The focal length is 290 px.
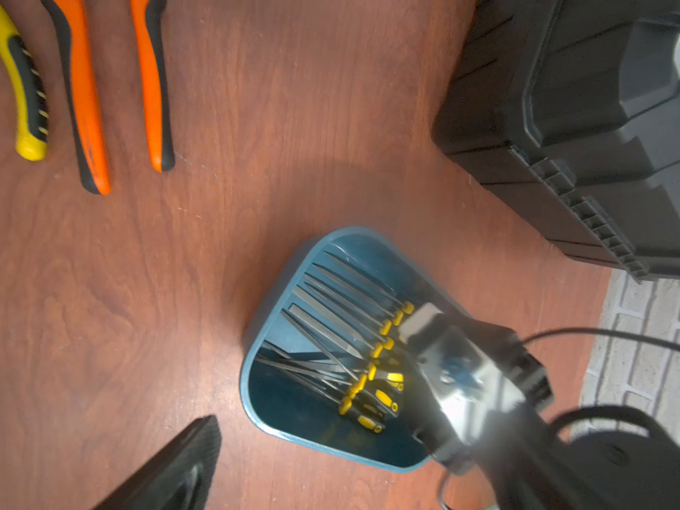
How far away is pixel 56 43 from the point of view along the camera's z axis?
0.187m

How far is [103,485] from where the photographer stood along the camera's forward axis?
0.761 feet

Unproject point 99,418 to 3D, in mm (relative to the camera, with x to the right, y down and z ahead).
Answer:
(-182, 116, 224)

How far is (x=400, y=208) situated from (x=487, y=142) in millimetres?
103

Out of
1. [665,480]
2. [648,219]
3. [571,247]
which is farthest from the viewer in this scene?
[571,247]

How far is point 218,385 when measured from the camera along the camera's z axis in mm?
259

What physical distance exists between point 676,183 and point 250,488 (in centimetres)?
46.7

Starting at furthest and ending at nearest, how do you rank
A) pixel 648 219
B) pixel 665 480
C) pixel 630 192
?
pixel 648 219, pixel 630 192, pixel 665 480

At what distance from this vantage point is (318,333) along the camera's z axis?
0.957 ft

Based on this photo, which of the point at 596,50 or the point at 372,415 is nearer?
the point at 596,50

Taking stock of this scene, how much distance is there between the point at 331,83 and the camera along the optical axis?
0.873ft

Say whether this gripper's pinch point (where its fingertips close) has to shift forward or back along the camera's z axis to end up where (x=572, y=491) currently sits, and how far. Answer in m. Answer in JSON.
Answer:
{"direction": "back", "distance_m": 0.037}

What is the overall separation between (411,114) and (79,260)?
31.3cm

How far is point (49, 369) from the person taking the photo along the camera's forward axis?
0.208 metres

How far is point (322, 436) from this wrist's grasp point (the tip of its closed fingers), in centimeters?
18.4

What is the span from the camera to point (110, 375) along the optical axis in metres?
0.224

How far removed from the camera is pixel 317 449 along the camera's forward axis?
9.32 inches

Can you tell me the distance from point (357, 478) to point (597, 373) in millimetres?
623

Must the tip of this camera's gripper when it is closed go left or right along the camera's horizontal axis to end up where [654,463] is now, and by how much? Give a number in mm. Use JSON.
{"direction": "right", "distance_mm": 133}

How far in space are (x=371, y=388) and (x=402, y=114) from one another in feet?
0.915

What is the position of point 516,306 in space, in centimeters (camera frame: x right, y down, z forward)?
(28.5, 7.8, 44.5)

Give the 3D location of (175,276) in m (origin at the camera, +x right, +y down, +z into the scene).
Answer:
(-0.129, 0.016, 0.233)

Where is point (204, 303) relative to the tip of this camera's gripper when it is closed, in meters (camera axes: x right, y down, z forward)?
(-0.118, -0.014, 0.150)

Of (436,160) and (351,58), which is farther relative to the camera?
(436,160)

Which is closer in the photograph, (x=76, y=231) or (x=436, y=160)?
(x=76, y=231)

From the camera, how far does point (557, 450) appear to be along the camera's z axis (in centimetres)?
15.8

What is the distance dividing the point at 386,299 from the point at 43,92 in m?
0.302
